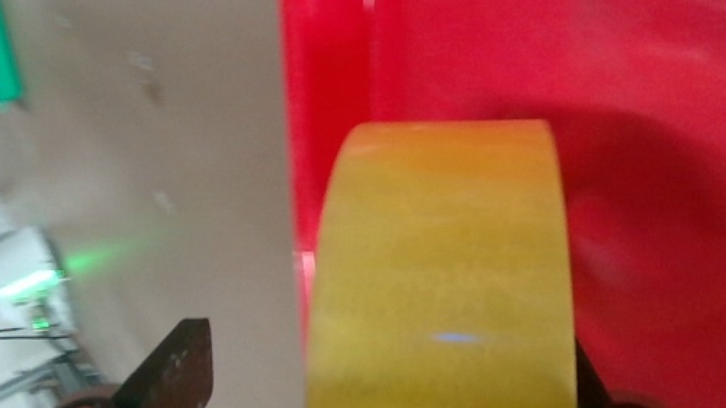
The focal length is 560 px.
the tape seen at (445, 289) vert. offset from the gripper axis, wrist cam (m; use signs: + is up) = +0.03
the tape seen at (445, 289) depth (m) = 0.12
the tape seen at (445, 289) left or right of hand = right
